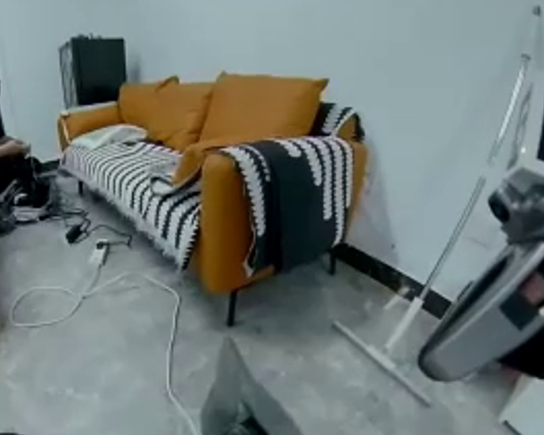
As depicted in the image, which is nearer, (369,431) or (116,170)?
(369,431)

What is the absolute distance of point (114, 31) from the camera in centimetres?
246.5

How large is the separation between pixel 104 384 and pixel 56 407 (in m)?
0.146

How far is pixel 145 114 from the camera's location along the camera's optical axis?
1.730 meters

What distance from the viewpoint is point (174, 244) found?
92.4cm

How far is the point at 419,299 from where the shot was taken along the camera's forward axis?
894mm

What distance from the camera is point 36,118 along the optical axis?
90.03 inches

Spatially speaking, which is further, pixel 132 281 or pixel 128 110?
pixel 128 110

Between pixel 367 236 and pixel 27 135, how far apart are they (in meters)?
2.780

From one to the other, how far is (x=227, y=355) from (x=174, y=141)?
50.82 inches

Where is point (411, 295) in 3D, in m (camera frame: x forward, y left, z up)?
(1.256, -0.579, -0.296)

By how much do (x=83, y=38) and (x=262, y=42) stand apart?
4.466 ft

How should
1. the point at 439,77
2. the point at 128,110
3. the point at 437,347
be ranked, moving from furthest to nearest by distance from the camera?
the point at 128,110 → the point at 439,77 → the point at 437,347

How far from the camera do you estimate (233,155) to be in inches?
29.73

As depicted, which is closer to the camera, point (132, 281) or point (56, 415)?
point (56, 415)

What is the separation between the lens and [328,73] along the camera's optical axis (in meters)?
1.310

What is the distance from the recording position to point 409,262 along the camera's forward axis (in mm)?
1242

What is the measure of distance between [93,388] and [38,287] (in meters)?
0.615

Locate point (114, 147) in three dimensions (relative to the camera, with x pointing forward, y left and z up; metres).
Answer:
(1.537, 0.798, 0.402)

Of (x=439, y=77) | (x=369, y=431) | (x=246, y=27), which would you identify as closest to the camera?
(x=369, y=431)

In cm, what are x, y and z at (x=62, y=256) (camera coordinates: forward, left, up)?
(123.0, 95.2, -13.9)

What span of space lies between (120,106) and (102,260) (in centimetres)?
115.0

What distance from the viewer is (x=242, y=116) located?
123.9cm
